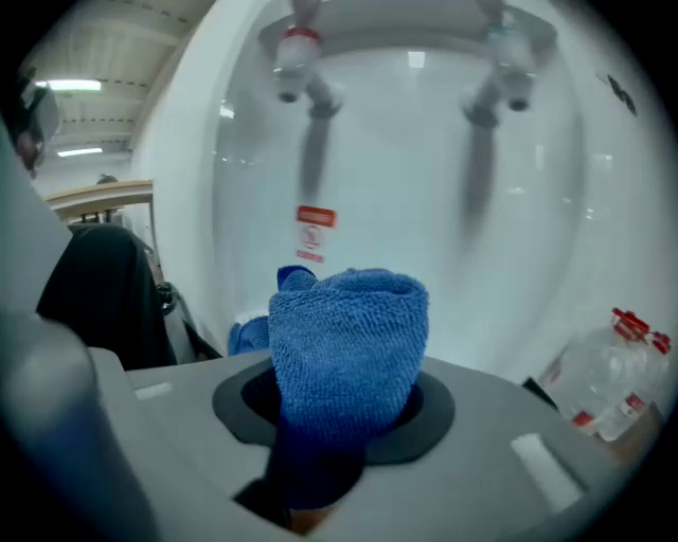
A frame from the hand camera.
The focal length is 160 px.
The surface at (358,260) — depth?
A: 0.106 m B: 0.156 m
A
Give the depth of the surface at (353,371) relative to the camera.
A: 0.033 m B: 0.018 m C: 0.010 m D: 0.058 m
D
What is the depth value of the surface at (292,357)?
A: 0.430 m B: 0.225 m C: 0.118 m D: 0.062 m
D
distance camera the surface at (355,323)
A: 0.061 m B: 0.095 m
A
Please report the distance between the lens and the surface at (324,403).
A: 0.058 m B: 0.123 m
A
Tell me the distance from the camera to the surface at (233,360).
A: 0.142 m B: 0.031 m C: 0.066 m
C
